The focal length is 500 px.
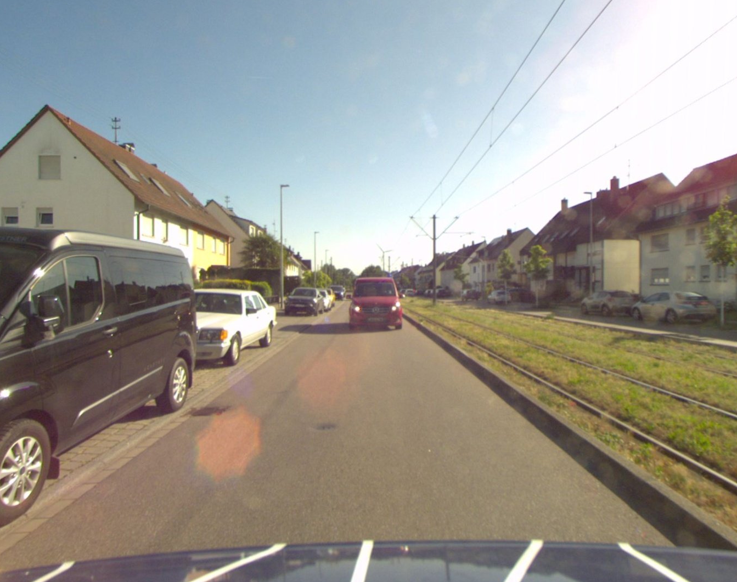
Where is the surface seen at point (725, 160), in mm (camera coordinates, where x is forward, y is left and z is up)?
(38406, -27353, 10014)

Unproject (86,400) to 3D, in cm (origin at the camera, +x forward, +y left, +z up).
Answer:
(420, 237, -92)

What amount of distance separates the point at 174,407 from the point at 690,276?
3887 cm

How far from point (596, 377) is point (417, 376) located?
3325 millimetres

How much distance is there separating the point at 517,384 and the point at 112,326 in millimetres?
6332

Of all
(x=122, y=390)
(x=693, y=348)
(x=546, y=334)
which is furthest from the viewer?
(x=546, y=334)

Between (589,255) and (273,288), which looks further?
(589,255)

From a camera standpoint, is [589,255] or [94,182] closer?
[94,182]

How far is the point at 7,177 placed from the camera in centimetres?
2579

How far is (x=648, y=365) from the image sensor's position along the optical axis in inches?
417

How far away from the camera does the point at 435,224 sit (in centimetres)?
3877

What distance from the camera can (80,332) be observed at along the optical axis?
4414 mm

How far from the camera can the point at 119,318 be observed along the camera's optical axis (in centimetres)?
473

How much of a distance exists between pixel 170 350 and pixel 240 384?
3101 mm

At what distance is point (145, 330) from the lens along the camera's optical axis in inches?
202

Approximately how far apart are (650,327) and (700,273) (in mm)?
16890

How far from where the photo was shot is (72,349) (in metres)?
4.00

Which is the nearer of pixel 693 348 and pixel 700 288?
pixel 693 348

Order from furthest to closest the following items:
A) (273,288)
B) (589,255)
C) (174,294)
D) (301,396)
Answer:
1. (589,255)
2. (273,288)
3. (301,396)
4. (174,294)

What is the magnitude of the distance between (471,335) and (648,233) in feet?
103

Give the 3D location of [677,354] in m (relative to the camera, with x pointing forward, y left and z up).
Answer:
(12.42, -7.66, -1.58)

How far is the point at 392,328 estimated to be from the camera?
2002 centimetres

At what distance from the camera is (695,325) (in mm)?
22222
